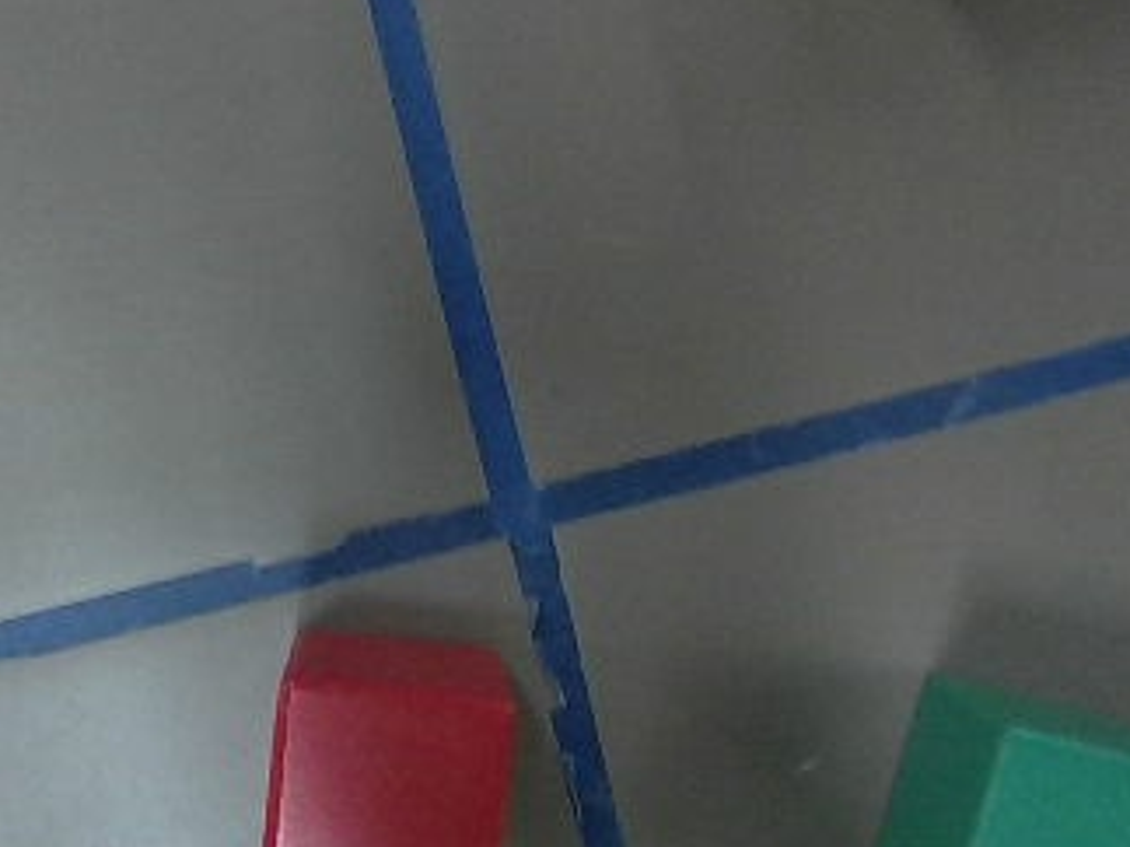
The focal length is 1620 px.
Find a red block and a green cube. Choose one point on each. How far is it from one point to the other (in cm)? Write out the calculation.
Red block: pixel (397, 729), depth ≈ 32.1 cm
Green cube: pixel (1051, 841), depth ≈ 33.0 cm
Difference in the image plane ≈ 13.6 cm
Depth difference = 33.0 - 32.1 = 0.9 cm
Straight-line distance = √(difference in the image plane² + depth difference²) = √(13.6² + 0.9²) = 13.6 cm
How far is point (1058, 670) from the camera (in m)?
0.38
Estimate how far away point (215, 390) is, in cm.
37.0
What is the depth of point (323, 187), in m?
0.36
